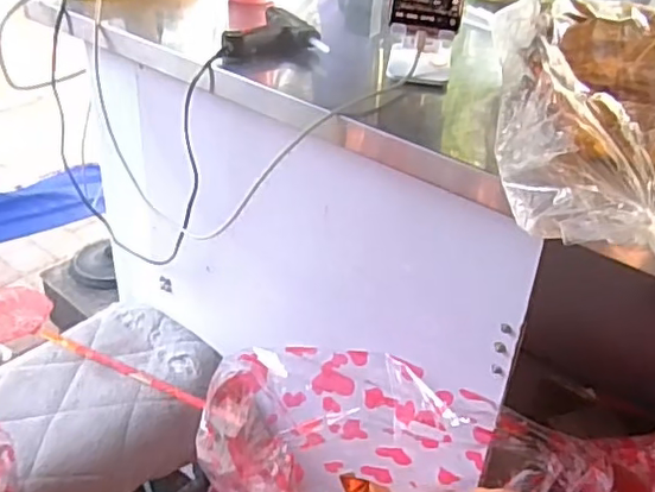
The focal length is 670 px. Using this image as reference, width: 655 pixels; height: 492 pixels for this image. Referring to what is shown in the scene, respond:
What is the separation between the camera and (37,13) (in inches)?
32.23

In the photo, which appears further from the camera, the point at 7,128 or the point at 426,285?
the point at 7,128

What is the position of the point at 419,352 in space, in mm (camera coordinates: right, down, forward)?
(92, 106, 672)

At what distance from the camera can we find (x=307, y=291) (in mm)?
750

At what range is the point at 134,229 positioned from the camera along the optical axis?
915mm

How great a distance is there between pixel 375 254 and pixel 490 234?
13.2 centimetres

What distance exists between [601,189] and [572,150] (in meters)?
0.03

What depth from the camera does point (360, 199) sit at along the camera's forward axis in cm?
64.7

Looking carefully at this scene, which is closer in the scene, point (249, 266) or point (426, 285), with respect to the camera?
point (426, 285)

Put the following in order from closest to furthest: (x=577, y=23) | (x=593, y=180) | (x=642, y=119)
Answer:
1. (x=593, y=180)
2. (x=642, y=119)
3. (x=577, y=23)

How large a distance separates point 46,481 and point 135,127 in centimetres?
40.4

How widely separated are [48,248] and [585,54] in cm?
149.0

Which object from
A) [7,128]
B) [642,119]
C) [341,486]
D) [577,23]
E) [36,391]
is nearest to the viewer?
[642,119]

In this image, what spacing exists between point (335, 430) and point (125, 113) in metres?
0.43

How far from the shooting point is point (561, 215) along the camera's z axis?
42.9cm

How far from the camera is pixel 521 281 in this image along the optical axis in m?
0.57

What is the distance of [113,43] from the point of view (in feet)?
2.46

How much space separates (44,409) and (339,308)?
37.4 cm

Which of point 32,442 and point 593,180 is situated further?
point 32,442

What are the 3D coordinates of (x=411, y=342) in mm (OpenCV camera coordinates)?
(84, 96, 674)

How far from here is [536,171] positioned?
0.45m

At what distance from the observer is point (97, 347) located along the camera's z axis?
89.8cm

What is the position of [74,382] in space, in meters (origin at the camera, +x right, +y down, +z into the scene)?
(-0.308, 0.165, 0.853)
